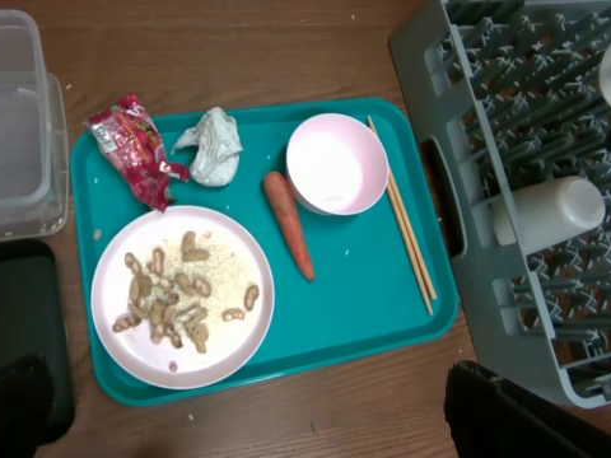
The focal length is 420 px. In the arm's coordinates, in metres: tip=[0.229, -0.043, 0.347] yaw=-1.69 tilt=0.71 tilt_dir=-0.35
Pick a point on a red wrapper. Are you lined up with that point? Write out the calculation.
Red wrapper: at (120, 126)
Spot straight below the gripper: (185, 339)
Gap right in the picture ≈ -0.079 m
Gap up in the picture ≈ 0.219 m
Picture right, in the arm's axes = (cos(yaw), sin(yaw)) = (cos(-1.69), sin(-1.69)) = (-0.119, -0.993)
Picture up, in the arm's axes = (-sin(yaw), cos(yaw)) = (0.993, -0.119)
Move = gap right * picture right + gap up * picture up = -0.079 * (-0.119, -0.993) + 0.219 * (0.993, -0.119) = (0.227, 0.052) m
Goal = tip + move = (0.229, -0.043) + (0.227, 0.052) = (0.456, 0.009) m
Distance to move = sqrt(0.227^2 + 0.052^2) = 0.233 m
Lined up (within 0.02 m)? 0.233 >= 0.02, so no
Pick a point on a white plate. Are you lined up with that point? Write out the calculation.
White plate: at (143, 358)
Spot straight below the gripper: (185, 339)
Gap right in the picture ≈ -0.042 m
Gap up in the picture ≈ -0.018 m
Picture right, in the arm's axes = (cos(yaw), sin(yaw)) = (cos(-1.69), sin(-1.69)) = (-0.119, -0.993)
Picture up, in the arm's axes = (-sin(yaw), cos(yaw)) = (0.993, -0.119)
Move = gap right * picture right + gap up * picture up = -0.042 * (-0.119, -0.993) + (-0.018) * (0.993, -0.119) = (-0.013, 0.044) m
Goal = tip + move = (0.229, -0.043) + (-0.013, 0.044) = (0.216, 0.001) m
Distance to move = sqrt((-0.013)^2 + 0.044^2) = 0.046 m
Lined up (within 0.02 m)? 0.046 >= 0.02, so no
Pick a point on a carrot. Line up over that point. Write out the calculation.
Carrot: at (276, 185)
Spot straight below the gripper: (185, 339)
Gap right in the picture ≈ 0.093 m
Gap up in the picture ≈ 0.167 m
Picture right, in the arm's axes = (cos(yaw), sin(yaw)) = (cos(-1.69), sin(-1.69)) = (-0.119, -0.993)
Picture up, in the arm's axes = (-sin(yaw), cos(yaw)) = (0.993, -0.119)
Move = gap right * picture right + gap up * picture up = 0.093 * (-0.119, -0.993) + 0.167 * (0.993, -0.119) = (0.155, -0.112) m
Goal = tip + move = (0.229, -0.043) + (0.155, -0.112) = (0.384, -0.155) m
Distance to move = sqrt(0.155^2 + (-0.112)^2) = 0.191 m
Lined up to begin with (within 0.02 m)? 0.191 >= 0.02, so no
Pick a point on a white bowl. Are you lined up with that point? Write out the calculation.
White bowl: at (339, 171)
Spot straight below the gripper: (185, 339)
Gap right in the picture ≈ 0.173 m
Gap up in the picture ≈ 0.196 m
Picture right, in the arm's axes = (cos(yaw), sin(yaw)) = (cos(-1.69), sin(-1.69)) = (-0.119, -0.993)
Picture up, in the arm's axes = (-sin(yaw), cos(yaw)) = (0.993, -0.119)
Move = gap right * picture right + gap up * picture up = 0.173 * (-0.119, -0.993) + 0.196 * (0.993, -0.119) = (0.174, -0.195) m
Goal = tip + move = (0.229, -0.043) + (0.174, -0.195) = (0.403, -0.238) m
Distance to move = sqrt(0.174^2 + (-0.195)^2) = 0.261 m
Lined up (within 0.02 m)? 0.261 >= 0.02, so no
